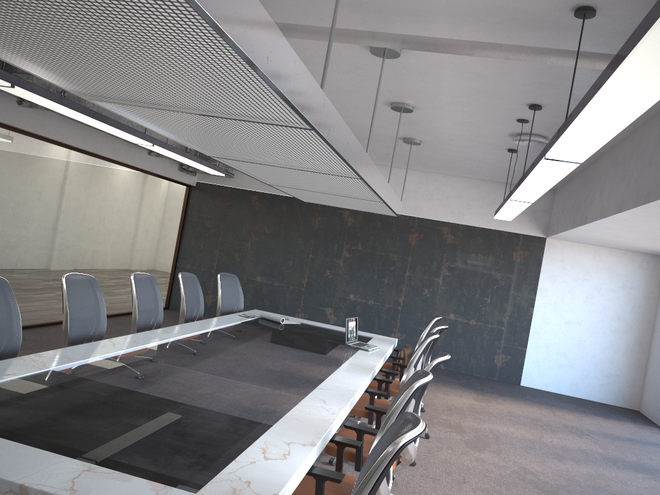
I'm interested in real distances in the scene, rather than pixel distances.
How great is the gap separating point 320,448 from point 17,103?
5152 millimetres

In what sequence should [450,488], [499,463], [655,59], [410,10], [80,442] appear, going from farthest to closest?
[499,463] → [450,488] → [410,10] → [80,442] → [655,59]

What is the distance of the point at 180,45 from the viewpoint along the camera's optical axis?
1994 mm

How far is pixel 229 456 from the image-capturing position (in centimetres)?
247

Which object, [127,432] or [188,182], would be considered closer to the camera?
[127,432]

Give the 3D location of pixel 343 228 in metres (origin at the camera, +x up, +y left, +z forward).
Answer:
(0.35, -0.24, 10.42)

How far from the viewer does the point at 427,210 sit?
1012 centimetres

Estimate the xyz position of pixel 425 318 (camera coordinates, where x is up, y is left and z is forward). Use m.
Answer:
(-1.24, -1.68, 10.05)

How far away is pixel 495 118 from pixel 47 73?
4444 mm

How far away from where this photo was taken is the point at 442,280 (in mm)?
10018

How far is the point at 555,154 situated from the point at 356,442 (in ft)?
6.50

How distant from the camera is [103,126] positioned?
17.2ft

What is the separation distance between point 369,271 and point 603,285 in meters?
3.91

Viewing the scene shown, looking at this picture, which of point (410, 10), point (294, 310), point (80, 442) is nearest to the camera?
point (80, 442)

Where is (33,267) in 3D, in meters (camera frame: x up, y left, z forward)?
(-0.26, 3.80, 7.31)

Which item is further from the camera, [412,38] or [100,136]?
[100,136]

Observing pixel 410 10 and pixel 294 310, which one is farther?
pixel 294 310

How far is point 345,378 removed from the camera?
4373mm

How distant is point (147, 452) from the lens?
7.75 ft

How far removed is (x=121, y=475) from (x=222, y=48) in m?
1.58

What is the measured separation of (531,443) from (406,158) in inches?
185

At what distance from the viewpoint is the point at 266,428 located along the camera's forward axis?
2.91m

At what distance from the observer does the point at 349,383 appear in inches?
166
